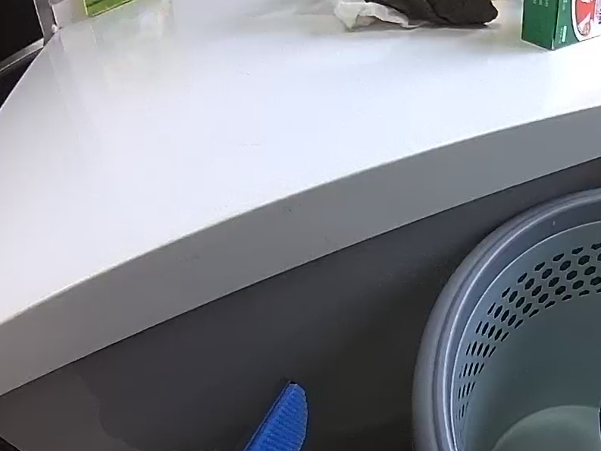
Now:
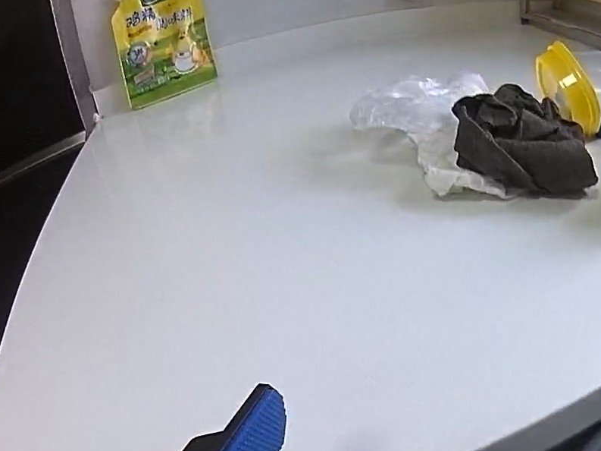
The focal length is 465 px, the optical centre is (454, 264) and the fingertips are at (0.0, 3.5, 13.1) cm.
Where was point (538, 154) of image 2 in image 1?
out of view
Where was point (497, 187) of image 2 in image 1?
[400, 17]
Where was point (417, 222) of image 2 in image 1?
[325, 45]
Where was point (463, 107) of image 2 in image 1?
out of view
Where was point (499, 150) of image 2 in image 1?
out of view
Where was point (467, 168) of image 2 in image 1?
[372, 1]
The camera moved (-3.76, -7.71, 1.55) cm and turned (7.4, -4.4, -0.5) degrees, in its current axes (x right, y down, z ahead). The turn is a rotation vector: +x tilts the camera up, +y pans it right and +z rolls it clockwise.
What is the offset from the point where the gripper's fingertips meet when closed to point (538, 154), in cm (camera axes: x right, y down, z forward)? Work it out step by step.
In image 1: out of view, so can't triangulate
Depth by eye ≈ 25.6 cm
Right of the camera ≈ 4.8 cm
Down from the camera ≈ -6.2 cm
Offset = (right, down, depth) - fingertips = (4.8, -6.2, 25.6) - (0.0, 3.5, 13.1) = (4.8, -9.7, 12.5) cm
Between the fingers? no
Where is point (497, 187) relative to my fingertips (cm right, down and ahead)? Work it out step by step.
In image 1: (400, 17)
Lens distortion: too large to triangulate
Depth by eye ≈ 27.3 cm
Right of the camera = (x - centre x) * depth / focal length = (497 - 454) * 27.3 / 465 = 2.5 cm
Down from the camera = (y - centre y) * depth / focal length = (187 - 264) * 27.3 / 465 = -4.5 cm
Offset = (right, down, depth) - fingertips = (2.5, -4.5, 27.3) - (0.0, 3.5, 13.1) = (2.5, -8.0, 14.2) cm
Between the fingers? no
